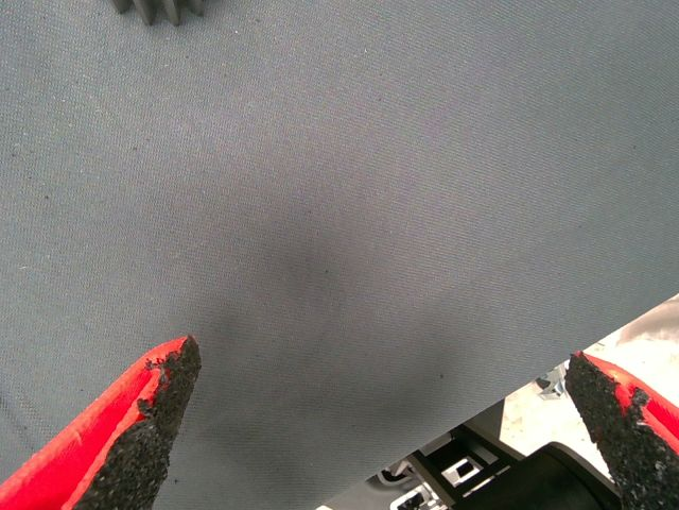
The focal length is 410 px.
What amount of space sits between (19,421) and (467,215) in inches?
6.90

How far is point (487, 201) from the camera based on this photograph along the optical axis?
0.170 m

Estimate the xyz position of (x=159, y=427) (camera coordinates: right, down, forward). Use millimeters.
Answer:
(-36, 32, 78)

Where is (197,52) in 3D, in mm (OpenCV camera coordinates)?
(-48, -66, 131)

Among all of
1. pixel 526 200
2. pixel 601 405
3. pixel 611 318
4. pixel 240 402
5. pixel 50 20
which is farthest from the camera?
pixel 611 318

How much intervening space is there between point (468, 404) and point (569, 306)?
6.6 centimetres

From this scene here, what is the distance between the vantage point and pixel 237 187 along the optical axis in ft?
0.464

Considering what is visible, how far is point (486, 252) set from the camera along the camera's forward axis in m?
0.174

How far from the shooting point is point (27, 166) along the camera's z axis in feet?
0.404

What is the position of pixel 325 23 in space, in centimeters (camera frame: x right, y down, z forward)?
(-0.7, -8.1, 14.1)

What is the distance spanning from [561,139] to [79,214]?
0.614 feet

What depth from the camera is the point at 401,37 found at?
5.88 inches

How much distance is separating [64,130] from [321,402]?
128 mm

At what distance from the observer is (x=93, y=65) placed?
0.124 m

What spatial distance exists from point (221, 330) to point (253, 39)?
0.100m

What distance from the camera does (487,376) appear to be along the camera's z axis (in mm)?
184

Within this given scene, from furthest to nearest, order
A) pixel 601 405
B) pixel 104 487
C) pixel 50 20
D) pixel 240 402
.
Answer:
pixel 240 402, pixel 50 20, pixel 601 405, pixel 104 487

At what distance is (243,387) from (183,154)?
85 mm

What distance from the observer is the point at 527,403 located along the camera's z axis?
1103 mm

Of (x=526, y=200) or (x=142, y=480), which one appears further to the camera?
(x=526, y=200)

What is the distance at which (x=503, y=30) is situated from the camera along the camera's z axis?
0.160m

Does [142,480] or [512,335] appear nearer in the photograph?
[142,480]

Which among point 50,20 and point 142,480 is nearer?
point 142,480
